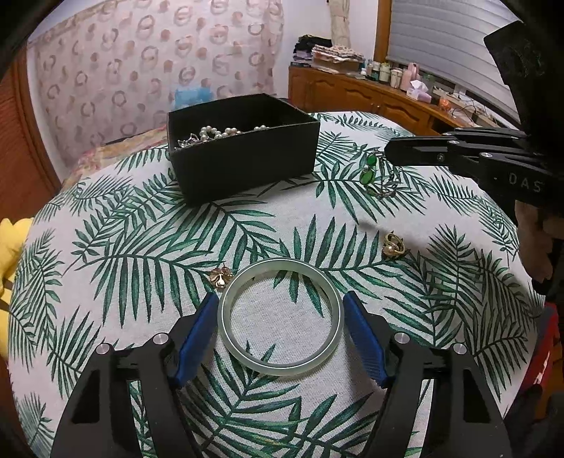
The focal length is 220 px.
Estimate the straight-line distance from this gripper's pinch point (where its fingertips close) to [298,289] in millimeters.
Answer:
11

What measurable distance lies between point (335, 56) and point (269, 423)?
185.6 centimetres

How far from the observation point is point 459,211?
191 millimetres

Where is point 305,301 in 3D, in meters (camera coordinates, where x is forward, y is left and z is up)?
(0.127, -0.014, -0.037)

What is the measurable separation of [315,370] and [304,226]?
103mm

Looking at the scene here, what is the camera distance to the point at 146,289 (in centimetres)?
12.5

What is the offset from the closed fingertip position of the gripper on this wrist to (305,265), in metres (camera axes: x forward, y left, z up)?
(0.004, -0.015, 0.019)

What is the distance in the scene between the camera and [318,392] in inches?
3.64

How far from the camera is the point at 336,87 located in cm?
133.7

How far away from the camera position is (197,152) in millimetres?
139

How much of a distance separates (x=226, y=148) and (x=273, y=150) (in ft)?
0.13

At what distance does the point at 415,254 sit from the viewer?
15.2 cm

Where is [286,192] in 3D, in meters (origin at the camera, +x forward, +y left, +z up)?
(0.191, -0.004, 0.042)

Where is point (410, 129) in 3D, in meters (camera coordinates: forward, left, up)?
(0.996, -0.757, 0.652)

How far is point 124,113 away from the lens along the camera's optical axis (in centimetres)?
125.4

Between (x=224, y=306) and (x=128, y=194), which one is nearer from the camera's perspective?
(x=224, y=306)

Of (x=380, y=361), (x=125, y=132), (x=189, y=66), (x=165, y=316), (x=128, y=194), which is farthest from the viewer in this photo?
(x=125, y=132)

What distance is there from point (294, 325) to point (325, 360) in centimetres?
2.7

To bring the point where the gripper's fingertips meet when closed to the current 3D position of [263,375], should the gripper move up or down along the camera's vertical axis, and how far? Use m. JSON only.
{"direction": "down", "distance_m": 0.037}

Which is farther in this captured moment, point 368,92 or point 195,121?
point 368,92

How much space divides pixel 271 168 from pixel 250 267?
0.10 metres

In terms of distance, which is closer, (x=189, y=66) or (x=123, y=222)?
(x=123, y=222)

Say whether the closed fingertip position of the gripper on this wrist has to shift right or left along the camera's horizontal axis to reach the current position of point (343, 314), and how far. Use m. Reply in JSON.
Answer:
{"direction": "right", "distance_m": 0.036}

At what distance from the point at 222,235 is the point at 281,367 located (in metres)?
0.10

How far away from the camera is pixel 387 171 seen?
226mm

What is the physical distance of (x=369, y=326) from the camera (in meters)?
0.08

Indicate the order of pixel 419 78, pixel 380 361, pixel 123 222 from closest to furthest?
pixel 380 361 < pixel 123 222 < pixel 419 78
